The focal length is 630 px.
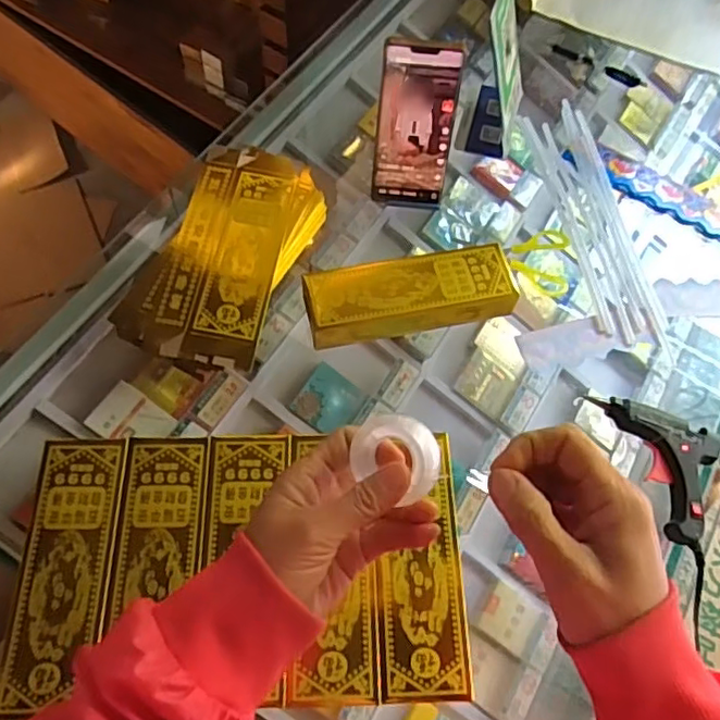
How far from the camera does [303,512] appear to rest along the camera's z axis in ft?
1.058

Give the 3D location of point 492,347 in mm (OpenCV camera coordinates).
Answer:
(157, -15, 755)

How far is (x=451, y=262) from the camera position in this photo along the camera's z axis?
60.4 centimetres

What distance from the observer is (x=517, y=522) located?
0.297 meters

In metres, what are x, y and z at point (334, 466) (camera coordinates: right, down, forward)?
(-0.015, 0.061, 0.362)

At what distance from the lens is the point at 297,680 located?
0.440 meters

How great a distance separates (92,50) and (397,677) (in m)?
1.548

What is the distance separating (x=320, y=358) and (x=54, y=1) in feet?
4.276

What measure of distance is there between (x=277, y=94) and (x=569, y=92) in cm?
41.4

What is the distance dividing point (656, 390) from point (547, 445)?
55.9cm

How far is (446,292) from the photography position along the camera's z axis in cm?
58.8

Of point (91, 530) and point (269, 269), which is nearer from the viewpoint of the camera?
point (91, 530)

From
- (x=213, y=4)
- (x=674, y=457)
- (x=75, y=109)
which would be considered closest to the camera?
(x=674, y=457)

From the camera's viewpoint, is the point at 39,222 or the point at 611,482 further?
the point at 39,222

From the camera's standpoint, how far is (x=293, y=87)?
77.1 centimetres

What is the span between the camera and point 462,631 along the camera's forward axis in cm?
46.0

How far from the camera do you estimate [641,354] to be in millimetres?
808

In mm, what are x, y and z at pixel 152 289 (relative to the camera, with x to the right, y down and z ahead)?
(-189, -64, 578)

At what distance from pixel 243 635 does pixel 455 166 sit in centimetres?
65.0

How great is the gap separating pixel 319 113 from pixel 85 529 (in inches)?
21.31

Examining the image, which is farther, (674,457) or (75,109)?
(75,109)

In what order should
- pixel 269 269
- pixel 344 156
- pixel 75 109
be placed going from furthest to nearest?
pixel 75 109 > pixel 344 156 > pixel 269 269

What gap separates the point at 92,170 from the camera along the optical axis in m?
1.748
